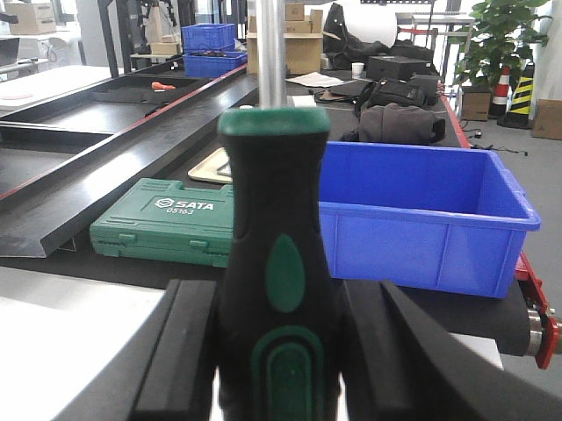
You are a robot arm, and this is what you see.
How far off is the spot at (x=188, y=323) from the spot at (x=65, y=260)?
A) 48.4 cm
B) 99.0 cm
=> B)
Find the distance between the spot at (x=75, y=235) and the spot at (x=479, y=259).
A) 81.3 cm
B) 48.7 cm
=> A)
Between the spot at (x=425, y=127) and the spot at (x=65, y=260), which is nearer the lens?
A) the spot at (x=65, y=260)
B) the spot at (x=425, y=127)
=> A)
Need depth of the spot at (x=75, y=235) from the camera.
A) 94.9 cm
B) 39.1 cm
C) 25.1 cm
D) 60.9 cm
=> A)
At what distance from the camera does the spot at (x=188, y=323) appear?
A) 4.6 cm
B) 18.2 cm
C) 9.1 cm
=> C)
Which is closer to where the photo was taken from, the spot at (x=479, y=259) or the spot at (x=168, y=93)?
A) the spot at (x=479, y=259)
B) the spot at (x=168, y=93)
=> A)
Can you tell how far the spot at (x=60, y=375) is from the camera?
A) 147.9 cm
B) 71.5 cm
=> B)
